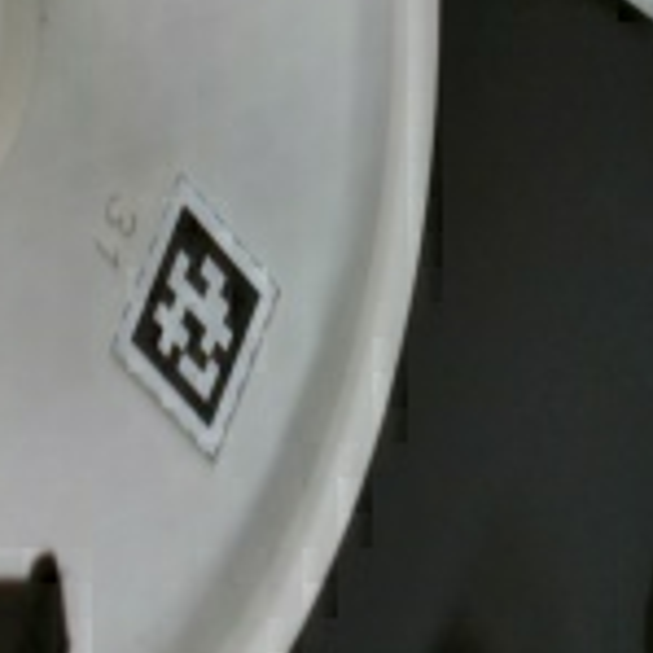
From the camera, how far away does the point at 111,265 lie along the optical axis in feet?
0.467

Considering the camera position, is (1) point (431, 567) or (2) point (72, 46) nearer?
(2) point (72, 46)

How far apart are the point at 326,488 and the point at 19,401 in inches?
2.56

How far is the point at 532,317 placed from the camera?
0.164 metres

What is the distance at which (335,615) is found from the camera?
0.525 feet

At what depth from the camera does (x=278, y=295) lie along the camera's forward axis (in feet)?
0.488

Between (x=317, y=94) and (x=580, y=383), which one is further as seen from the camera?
(x=580, y=383)

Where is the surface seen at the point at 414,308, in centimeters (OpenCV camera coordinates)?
(2.0, -0.2, 15.8)

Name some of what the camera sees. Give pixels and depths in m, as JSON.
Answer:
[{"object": "square tag", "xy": [199, 322], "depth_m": 0.147}, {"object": "disc", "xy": [76, 436], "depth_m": 0.144}]

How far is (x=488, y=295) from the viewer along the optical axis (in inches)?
6.35

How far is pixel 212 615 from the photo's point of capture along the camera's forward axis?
5.98 inches

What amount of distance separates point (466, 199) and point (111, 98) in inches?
3.11

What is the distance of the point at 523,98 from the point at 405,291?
3.8 centimetres

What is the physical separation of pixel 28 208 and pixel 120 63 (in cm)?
2.5

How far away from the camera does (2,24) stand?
12.6 cm

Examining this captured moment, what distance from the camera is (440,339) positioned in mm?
160

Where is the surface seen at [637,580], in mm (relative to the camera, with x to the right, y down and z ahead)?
(76, 35, 174)
